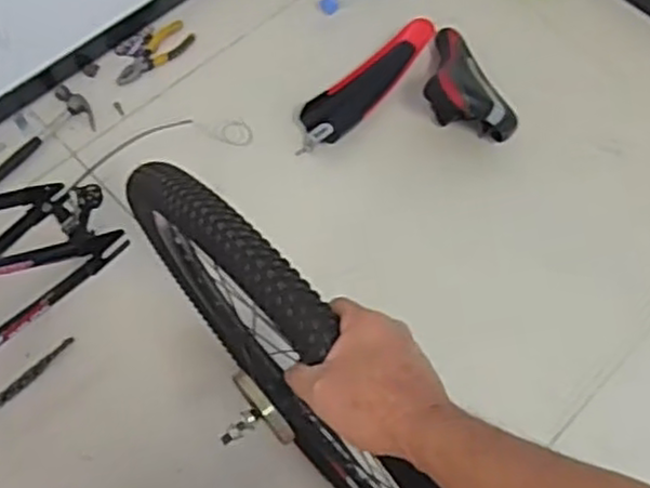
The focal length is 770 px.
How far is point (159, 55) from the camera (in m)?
1.279
